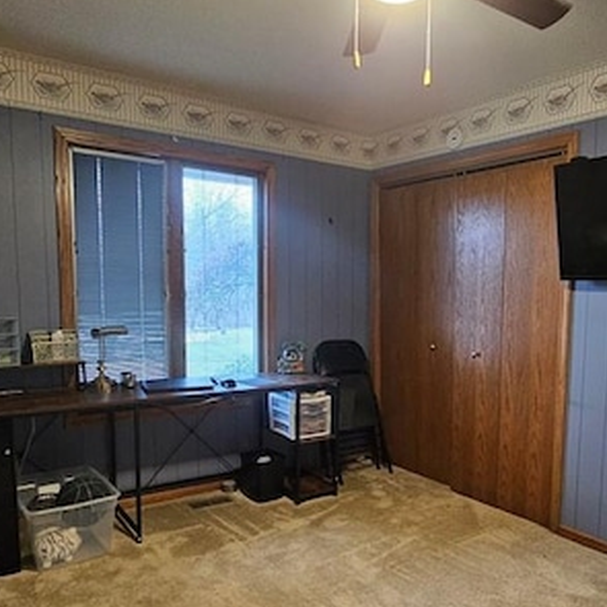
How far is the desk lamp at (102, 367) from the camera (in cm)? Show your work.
Edges: (104, 325), (109, 393)
Real size ≈ 38.8 cm
Apparent size = √((109 − 104)² + (393 − 325)²) = 68 px
Focal length ≈ 610 px
Depth = focal length × real size / apparent size = 610 × 38.8 / 68 = 348.1 cm
